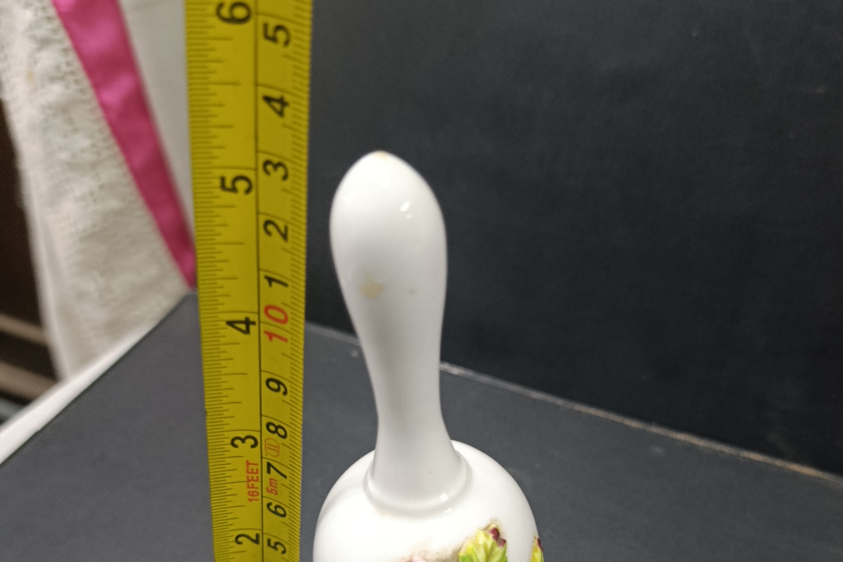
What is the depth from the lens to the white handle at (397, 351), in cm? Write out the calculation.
Edge pixels: (379, 151), (418, 512)
Actual size parallel to the image plane ≈ 6.3 cm
Size in pixels = √((418 − 379)² + (512 − 151)²) = 363 px
Focal length ≈ 840 px
Distance = focal length × actual size ÷ size in pixels = 840 × 6.3 ÷ 363 = 14.6 cm
